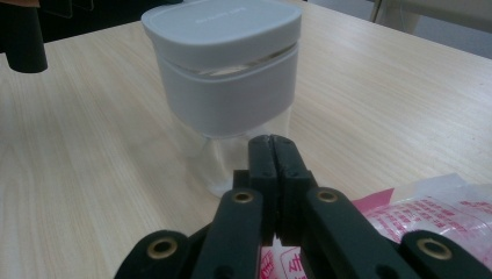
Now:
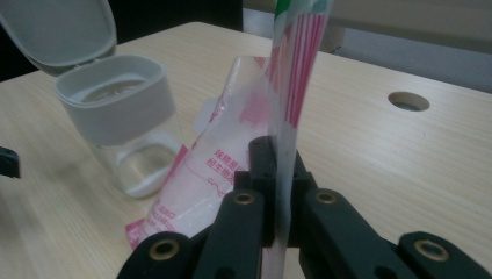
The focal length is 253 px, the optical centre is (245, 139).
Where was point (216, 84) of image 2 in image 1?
[304, 65]
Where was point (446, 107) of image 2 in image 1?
out of view
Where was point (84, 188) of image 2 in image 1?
[159, 173]
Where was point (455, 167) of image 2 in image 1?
out of view
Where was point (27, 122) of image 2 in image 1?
[97, 84]
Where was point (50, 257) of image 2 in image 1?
[123, 255]
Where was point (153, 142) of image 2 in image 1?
[262, 135]
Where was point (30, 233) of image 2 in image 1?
[101, 218]
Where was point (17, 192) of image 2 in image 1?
[88, 164]
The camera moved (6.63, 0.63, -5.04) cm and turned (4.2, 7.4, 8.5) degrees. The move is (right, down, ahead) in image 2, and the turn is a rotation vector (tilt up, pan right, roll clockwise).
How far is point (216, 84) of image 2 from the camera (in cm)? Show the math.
Same point in image 1: (304, 65)
Lens distortion: small
With the camera's turn undone = (304, 65) rotated by (-4.2, -7.4, -8.5) degrees = (260, 81)
Parallax in x = 260 - 216 = 44 px
Pixels from centre = 260 - 245 = 15 px
Depth = (focal length × move right - pixels from centre × move ahead) / parallax = (253 × 6.63 - 15 × (-5.04)) / 44 = (1677.39 - (-75.6)) / 44 = 1752.99 / 44 = 39.8 cm
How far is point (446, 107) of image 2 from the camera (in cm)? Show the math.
Same point in image 1: out of view, so can't triangulate
Depth by eye ≈ 31.9 cm
